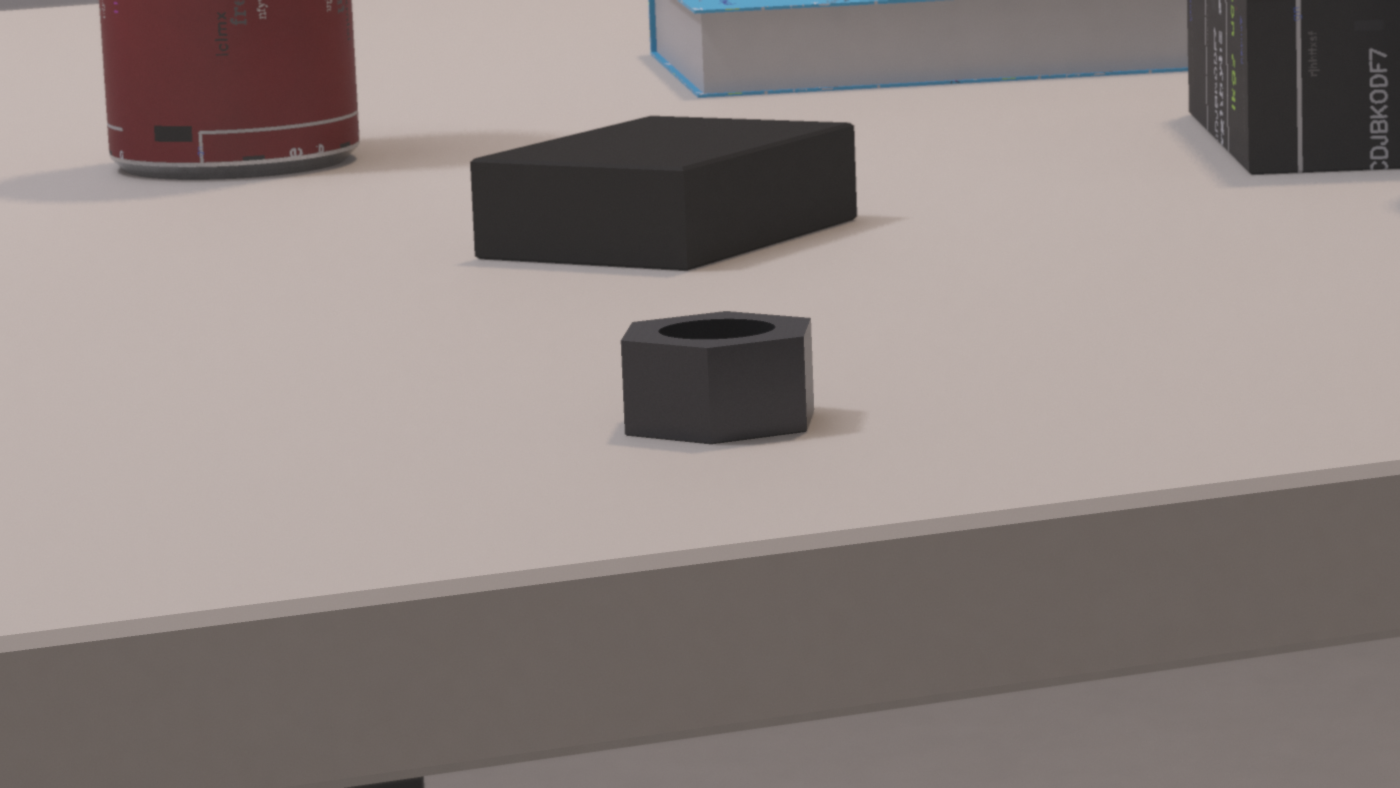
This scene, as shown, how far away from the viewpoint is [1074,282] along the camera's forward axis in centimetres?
87.5

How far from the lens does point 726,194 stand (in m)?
0.921

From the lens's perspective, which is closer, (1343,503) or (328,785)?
(328,785)

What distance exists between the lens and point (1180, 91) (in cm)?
118.7

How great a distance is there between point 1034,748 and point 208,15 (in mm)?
2534

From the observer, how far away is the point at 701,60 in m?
1.219

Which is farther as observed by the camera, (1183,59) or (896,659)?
(1183,59)

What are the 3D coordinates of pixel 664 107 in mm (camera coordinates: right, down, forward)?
(-10, -82, 1198)

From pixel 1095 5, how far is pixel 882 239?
0.305 metres

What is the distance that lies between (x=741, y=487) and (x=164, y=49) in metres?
0.426

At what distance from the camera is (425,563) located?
0.644 m

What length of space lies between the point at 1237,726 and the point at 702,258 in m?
2.728

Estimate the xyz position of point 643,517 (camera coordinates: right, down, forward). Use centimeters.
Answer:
(-0.9, 2.0, 67.0)

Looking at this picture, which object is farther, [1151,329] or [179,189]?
[179,189]

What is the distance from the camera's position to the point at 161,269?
941 millimetres

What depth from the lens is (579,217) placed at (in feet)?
3.019

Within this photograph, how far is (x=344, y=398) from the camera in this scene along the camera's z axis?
0.780 meters

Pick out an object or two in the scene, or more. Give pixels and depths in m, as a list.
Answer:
- box (663, 192): 0.908 m
